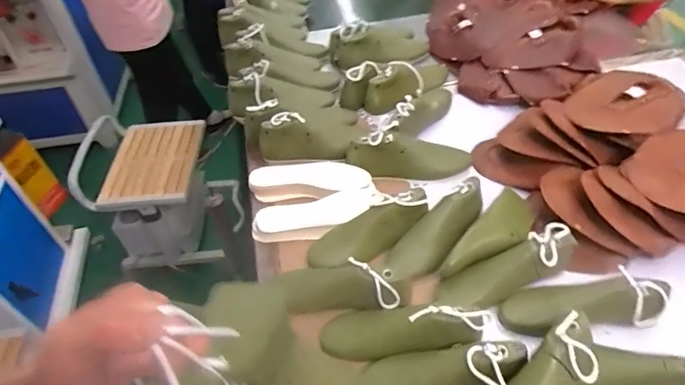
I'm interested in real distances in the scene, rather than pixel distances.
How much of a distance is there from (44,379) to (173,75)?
1.970 meters

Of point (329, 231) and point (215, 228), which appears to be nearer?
point (329, 231)

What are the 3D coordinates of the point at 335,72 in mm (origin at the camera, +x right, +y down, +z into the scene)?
(-20, -320, 1223)

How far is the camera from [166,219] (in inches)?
60.24

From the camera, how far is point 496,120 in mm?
1113

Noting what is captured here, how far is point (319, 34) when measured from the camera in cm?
140.2

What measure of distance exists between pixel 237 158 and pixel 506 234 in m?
1.492

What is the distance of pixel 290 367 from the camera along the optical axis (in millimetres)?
411

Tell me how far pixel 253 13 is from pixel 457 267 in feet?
3.177

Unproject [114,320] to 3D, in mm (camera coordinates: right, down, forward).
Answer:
(-127, 71, 255)

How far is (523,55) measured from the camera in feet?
3.616

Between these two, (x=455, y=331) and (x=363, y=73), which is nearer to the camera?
(x=455, y=331)

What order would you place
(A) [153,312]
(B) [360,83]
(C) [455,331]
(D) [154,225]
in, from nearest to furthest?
1. (A) [153,312]
2. (C) [455,331]
3. (B) [360,83]
4. (D) [154,225]

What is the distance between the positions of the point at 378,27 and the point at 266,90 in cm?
39.6

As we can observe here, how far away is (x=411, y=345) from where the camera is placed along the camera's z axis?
0.686 m

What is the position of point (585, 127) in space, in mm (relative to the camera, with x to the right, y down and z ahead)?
(474, -126, 893)

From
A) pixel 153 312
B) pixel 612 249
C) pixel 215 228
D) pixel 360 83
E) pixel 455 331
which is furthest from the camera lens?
pixel 215 228

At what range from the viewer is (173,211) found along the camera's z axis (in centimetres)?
152.8

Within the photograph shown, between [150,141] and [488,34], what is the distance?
113.6cm

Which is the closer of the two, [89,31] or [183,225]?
[183,225]

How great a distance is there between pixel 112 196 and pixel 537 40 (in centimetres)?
130.0

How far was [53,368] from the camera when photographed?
265 mm

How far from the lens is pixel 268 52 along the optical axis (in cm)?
120.1
